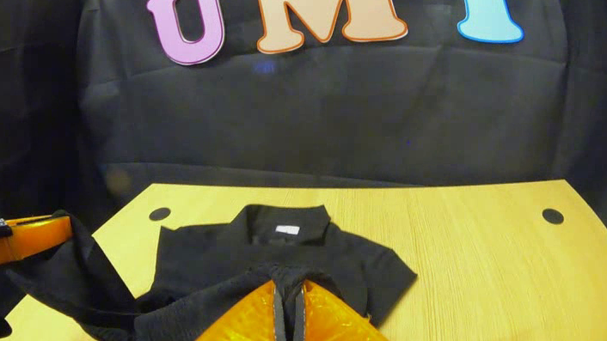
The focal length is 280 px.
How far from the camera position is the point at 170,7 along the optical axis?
60.5cm

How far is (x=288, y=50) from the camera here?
2.002ft

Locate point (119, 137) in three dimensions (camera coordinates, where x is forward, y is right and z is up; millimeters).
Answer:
(847, -647, 145)

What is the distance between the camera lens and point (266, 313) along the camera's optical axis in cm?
10.7

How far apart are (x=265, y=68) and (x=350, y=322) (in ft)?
2.168

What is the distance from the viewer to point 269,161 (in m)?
0.761

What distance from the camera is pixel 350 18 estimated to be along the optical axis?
539 mm

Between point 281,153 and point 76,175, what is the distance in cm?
81.2

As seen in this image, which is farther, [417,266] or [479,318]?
[417,266]

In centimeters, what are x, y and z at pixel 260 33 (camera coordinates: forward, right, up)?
(60.5, -9.4, 37.4)

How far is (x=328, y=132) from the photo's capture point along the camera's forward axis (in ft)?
2.220

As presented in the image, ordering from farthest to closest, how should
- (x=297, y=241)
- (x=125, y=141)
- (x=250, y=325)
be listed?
1. (x=125, y=141)
2. (x=297, y=241)
3. (x=250, y=325)

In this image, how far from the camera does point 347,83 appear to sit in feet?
2.006

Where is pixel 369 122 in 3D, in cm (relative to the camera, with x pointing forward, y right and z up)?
(63.6, 15.3, 12.7)

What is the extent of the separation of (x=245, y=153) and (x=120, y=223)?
394 millimetres

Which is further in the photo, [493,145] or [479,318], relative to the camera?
[493,145]

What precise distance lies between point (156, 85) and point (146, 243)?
55.3 cm

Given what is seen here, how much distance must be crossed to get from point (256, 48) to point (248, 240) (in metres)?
0.505

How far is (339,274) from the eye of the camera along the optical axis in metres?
0.342

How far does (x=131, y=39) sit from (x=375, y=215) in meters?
0.886

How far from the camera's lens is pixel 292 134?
2.317 feet

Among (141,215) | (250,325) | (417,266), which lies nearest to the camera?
(250,325)

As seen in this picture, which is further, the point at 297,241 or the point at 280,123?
the point at 280,123
